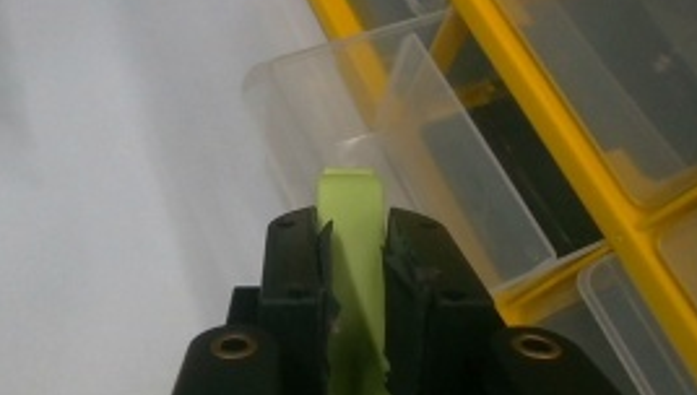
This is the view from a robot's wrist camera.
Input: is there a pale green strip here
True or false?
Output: True
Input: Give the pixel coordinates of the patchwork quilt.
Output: I don't see any patchwork quilt in this image.
